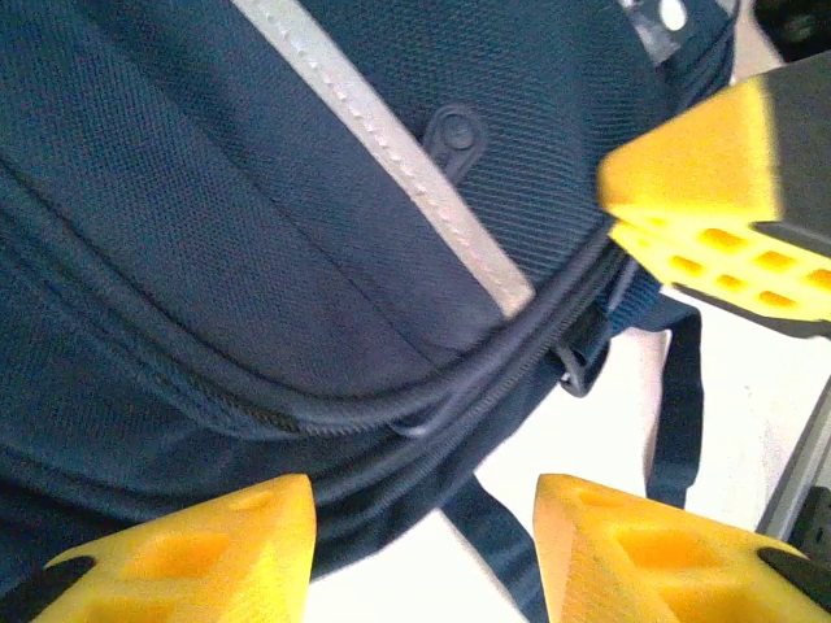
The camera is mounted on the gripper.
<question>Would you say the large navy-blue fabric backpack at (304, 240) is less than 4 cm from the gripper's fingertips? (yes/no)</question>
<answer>No.</answer>
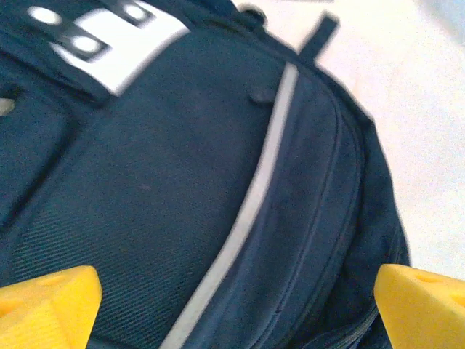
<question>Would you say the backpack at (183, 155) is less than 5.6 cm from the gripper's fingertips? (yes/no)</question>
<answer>No.</answer>
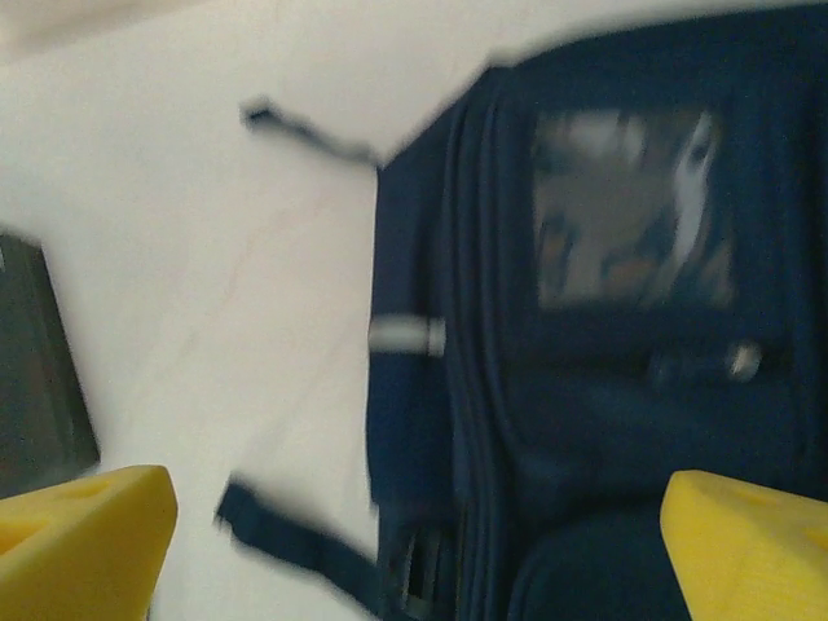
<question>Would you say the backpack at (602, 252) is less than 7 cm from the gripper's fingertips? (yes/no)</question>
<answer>No.</answer>
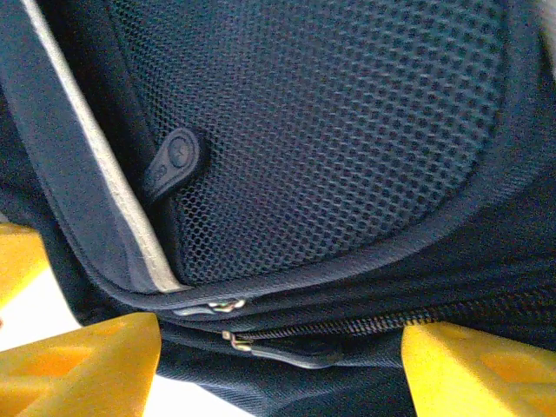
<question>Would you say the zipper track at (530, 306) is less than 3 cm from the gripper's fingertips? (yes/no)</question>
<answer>No.</answer>
